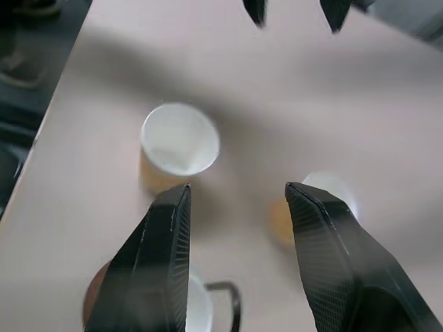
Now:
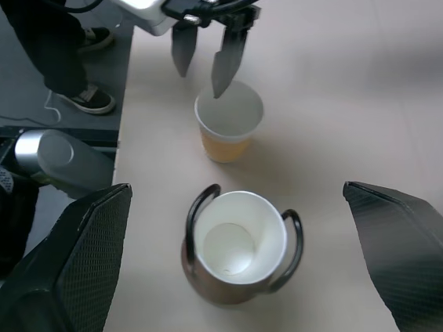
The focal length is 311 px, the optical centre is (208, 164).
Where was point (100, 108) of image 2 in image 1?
[23, 81]
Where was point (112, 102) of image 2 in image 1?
[40, 78]
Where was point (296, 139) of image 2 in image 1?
[239, 184]
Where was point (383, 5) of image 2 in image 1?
[340, 72]
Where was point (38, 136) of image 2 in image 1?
out of view
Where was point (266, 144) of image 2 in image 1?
[208, 182]
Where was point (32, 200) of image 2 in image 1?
out of view
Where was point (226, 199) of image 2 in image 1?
hidden
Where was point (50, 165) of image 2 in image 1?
out of view
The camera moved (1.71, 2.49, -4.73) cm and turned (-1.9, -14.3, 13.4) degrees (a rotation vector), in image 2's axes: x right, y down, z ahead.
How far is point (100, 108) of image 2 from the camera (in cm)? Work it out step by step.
Match in image 1: (23, 81)
Lens distortion: small
With the camera's turn undone = (23, 81) rotated by (1.9, 14.3, -13.4) degrees = (102, 112)
Parallax in y = 112 − 108 = 4 px, too small to triangulate
Depth ≈ 118.6 cm
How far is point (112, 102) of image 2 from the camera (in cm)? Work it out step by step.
Match in image 1: (40, 78)
Lens distortion: small
With the camera's turn undone = (40, 78) rotated by (1.9, 14.3, -13.4) degrees = (114, 105)
Parallax in y = 105 − 102 = 3 px, too small to triangulate
Depth ≈ 121.0 cm
